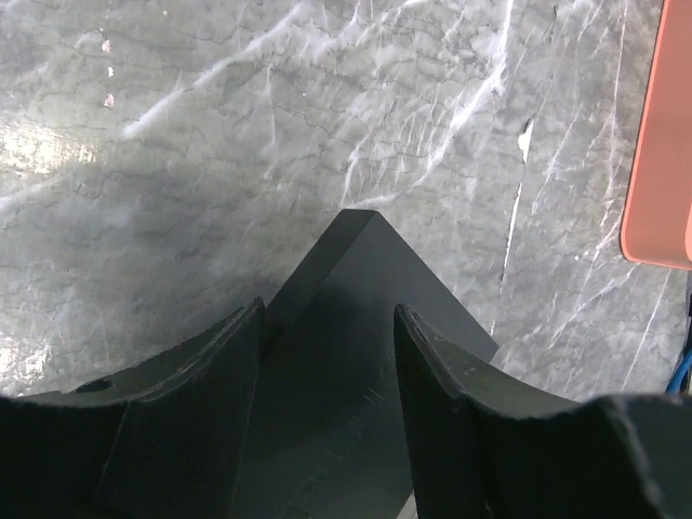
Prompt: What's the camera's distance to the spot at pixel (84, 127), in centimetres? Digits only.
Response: 12.8

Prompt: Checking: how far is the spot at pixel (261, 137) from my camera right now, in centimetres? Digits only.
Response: 15.6

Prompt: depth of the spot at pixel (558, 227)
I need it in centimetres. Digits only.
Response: 25.6

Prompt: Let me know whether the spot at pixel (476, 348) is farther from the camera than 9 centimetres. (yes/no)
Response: Yes

